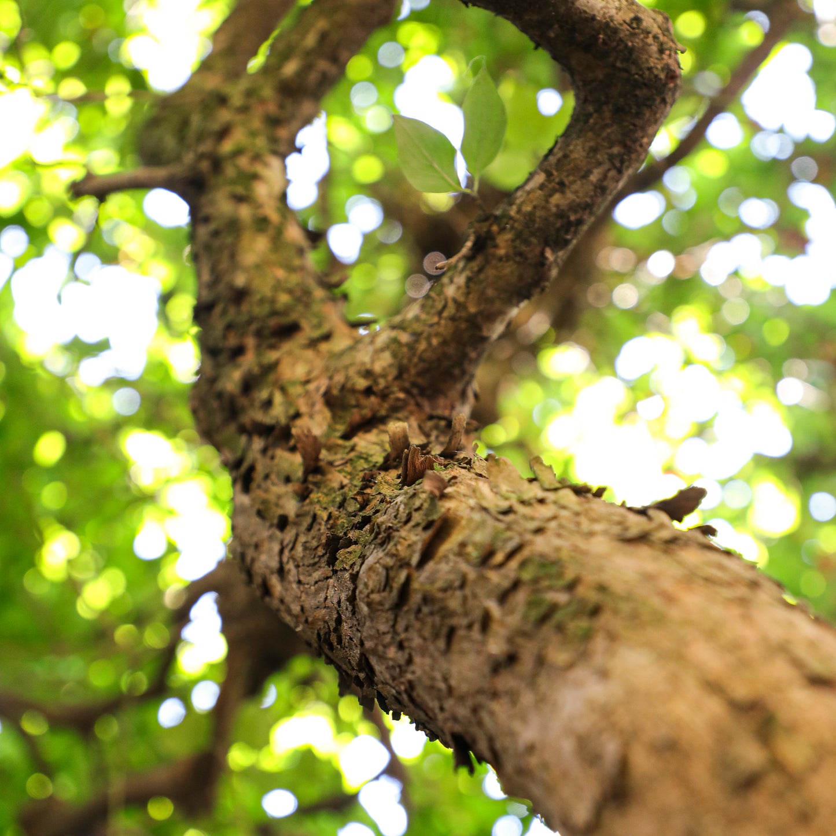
Farther one, the out-of-focus leaf at column 426, row 155 or the flaking bark fragment at column 679, row 503?
Answer: the out-of-focus leaf
What's the physical length of the small twig at column 133, row 180? Roughly is fine.
Answer: 62 mm
Could you tell me how long the flaking bark fragment at column 679, row 503 is in the real world? Roughly is fine.
Answer: 18 mm
Can you estimate how wide the small twig at column 133, row 180 actually is? Roughly is fine.
Answer: 10 mm
Give me the width of the out-of-focus leaf at column 426, row 155, please. Roughly is fine.
Answer: 19 mm
How wide should I open the fingers to get around the small green leaf cluster at column 441, row 153? Roughly is fine.
Answer: 42 mm
